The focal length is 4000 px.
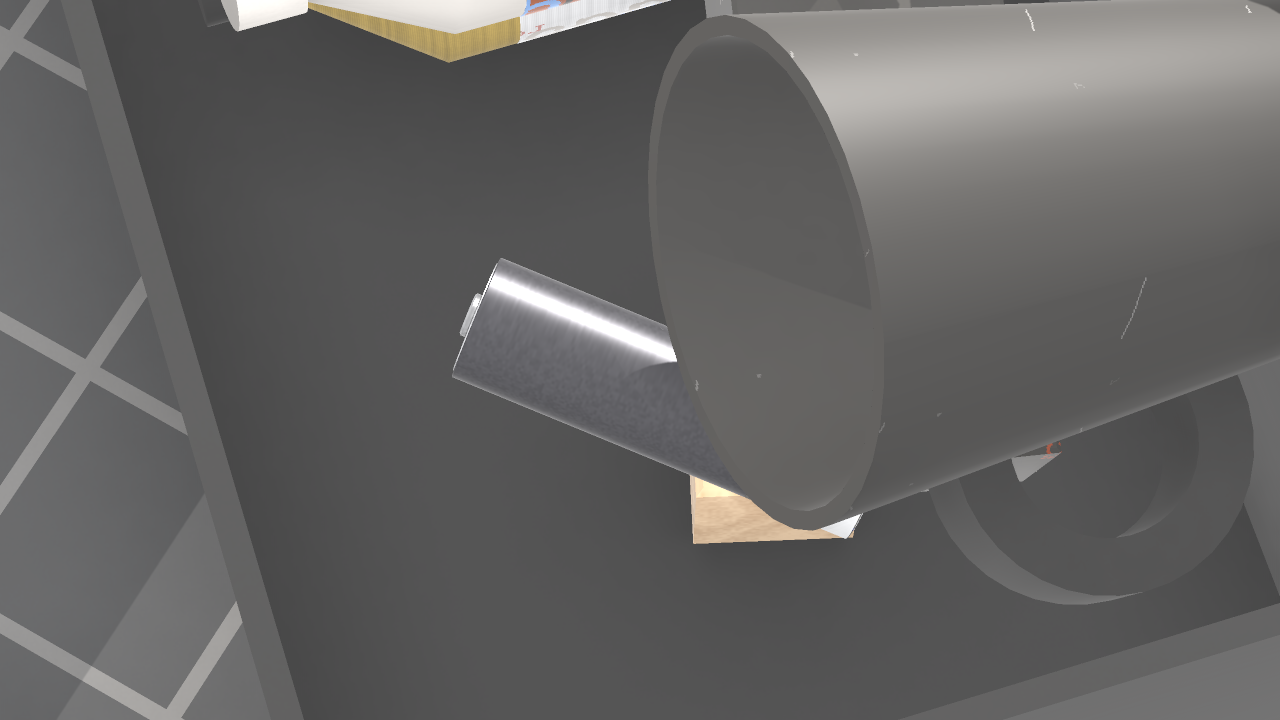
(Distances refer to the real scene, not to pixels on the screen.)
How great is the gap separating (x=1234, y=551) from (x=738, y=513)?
101mm

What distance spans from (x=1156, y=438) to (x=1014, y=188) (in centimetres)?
23.3

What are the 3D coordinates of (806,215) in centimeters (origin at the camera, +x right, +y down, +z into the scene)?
(2.6, -2.3, 63.7)

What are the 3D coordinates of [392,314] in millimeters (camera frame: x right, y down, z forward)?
(-50, -9, 808)

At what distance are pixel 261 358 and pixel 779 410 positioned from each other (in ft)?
0.663

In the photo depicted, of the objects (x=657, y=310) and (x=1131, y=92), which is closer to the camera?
(x=1131, y=92)

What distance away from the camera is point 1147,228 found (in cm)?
58.6

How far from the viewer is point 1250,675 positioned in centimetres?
57.7

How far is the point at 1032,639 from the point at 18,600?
0.655ft

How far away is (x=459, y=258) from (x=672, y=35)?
66 millimetres

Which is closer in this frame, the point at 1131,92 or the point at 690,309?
the point at 1131,92

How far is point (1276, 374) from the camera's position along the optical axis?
744 mm

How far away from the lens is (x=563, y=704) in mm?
779

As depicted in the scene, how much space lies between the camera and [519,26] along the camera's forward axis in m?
0.792

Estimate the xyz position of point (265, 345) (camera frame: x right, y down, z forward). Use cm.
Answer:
(-7.5, -0.3, 80.5)

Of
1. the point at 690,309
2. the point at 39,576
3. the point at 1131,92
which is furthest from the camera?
the point at 39,576

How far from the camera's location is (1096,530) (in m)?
0.792

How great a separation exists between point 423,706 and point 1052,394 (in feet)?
0.740

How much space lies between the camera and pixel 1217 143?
59.3 cm

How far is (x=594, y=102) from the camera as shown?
82.4 centimetres

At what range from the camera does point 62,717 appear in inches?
30.75

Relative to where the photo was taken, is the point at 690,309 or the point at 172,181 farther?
the point at 172,181

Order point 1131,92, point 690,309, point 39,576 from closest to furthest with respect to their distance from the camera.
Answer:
point 1131,92
point 690,309
point 39,576
